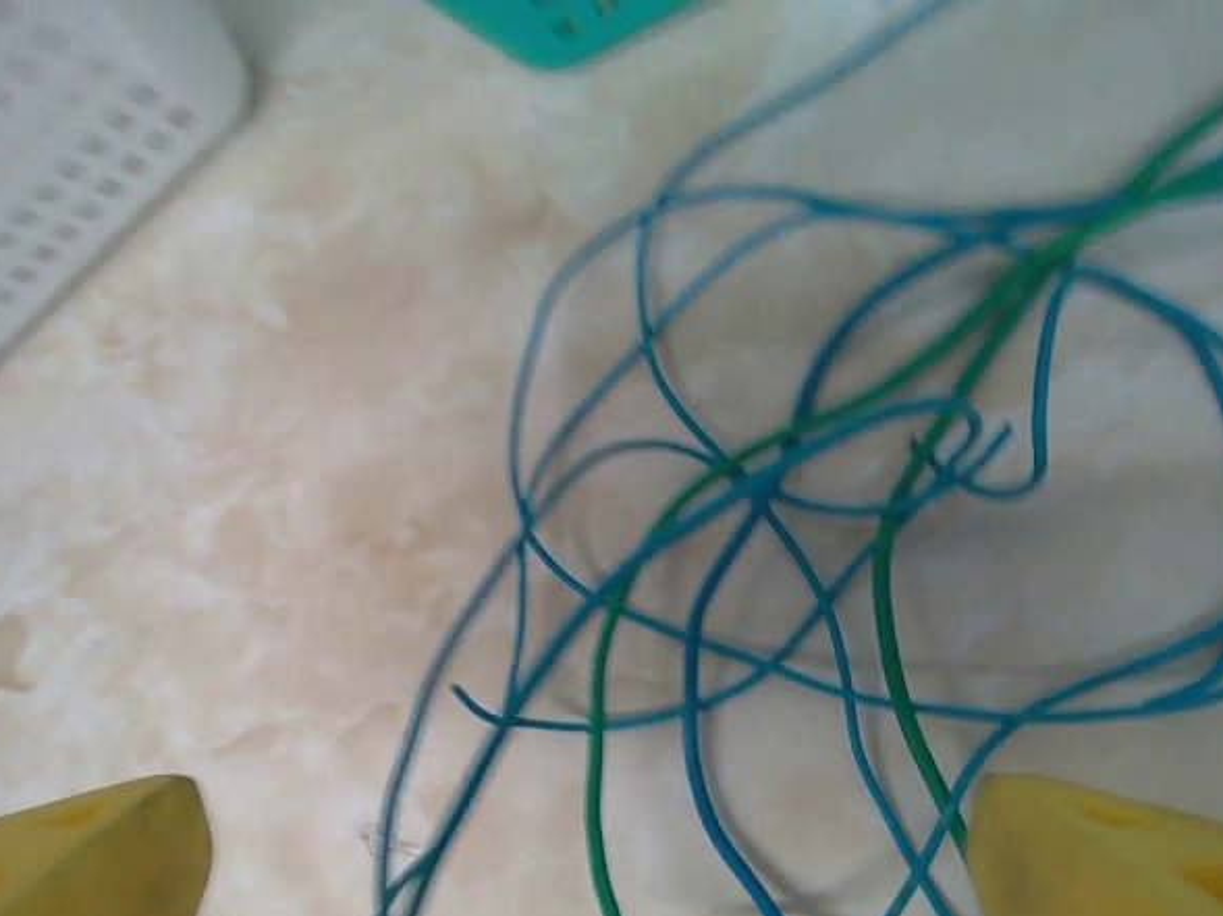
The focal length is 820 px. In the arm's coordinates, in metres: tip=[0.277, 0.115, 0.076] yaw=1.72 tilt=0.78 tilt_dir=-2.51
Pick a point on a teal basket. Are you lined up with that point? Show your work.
Teal basket: at (540, 32)
Where the gripper would land if lowered vertically: (745, 764)
Offset right in the image ≈ -0.033 m
Offset up in the image ≈ 0.161 m
Image right, in the arm's axes = (cos(yaw), sin(yaw)) = (cos(1.72), sin(1.72)) = (-0.149, 0.989)
Image up, in the arm's axes = (-sin(yaw), cos(yaw)) = (-0.989, -0.149)
Move = offset right * image right + offset up * image up = -0.033 * (-0.149, 0.989) + 0.161 * (-0.989, -0.149) = (-0.154, -0.057) m
Target = tip + move = (0.277, 0.115) + (-0.154, -0.057) = (0.123, 0.058) m
Length of the move = sqrt((-0.154)^2 + (-0.057)^2) = 0.164 m
Lined up (within 0.02 m)? 0.164 >= 0.02, so no
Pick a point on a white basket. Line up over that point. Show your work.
White basket: at (67, 109)
Where the gripper would land if lowered vertically: (745, 764)
Offset right in the image ≈ -0.158 m
Offset up in the image ≈ 0.163 m
Image right, in the arm's axes = (cos(yaw), sin(yaw)) = (cos(1.72), sin(1.72)) = (-0.149, 0.989)
Image up, in the arm's axes = (-sin(yaw), cos(yaw)) = (-0.989, -0.149)
Move = offset right * image right + offset up * image up = -0.158 * (-0.149, 0.989) + 0.163 * (-0.989, -0.149) = (-0.138, -0.181) m
Target = tip + move = (0.277, 0.115) + (-0.138, -0.181) = (0.139, -0.066) m
Length of the move = sqrt((-0.138)^2 + (-0.181)^2) = 0.228 m
Lined up before the move (within 0.02 m)? 0.228 >= 0.02, so no
